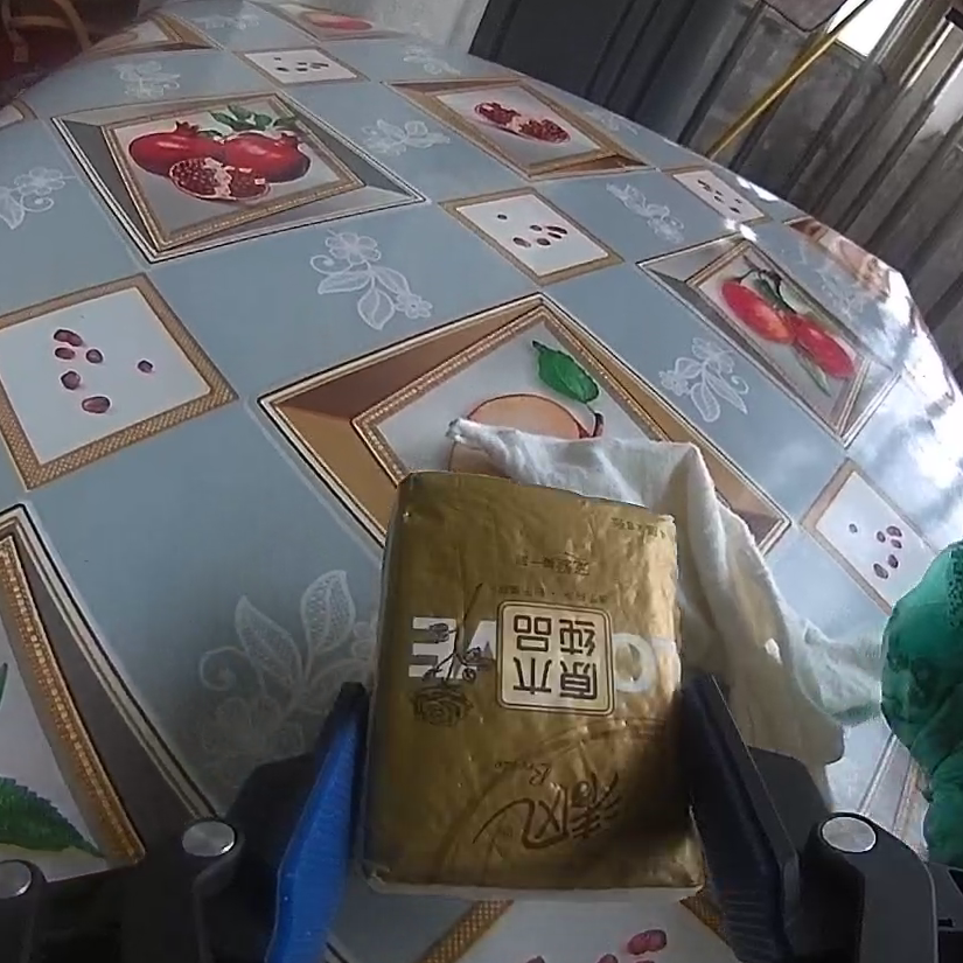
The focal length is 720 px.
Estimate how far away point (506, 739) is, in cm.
10.6
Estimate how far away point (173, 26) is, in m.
0.349
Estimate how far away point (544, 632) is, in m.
0.114
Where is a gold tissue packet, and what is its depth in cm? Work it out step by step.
Location: (528, 671)
Edge pixels: (377, 684), (678, 684)
Apparent size = 678 - 377 = 301 px
True size: about 4.9 cm
Distance from the camera = focal length * true size / apparent size = 720 * 4.9 / 301 = 11.7 cm
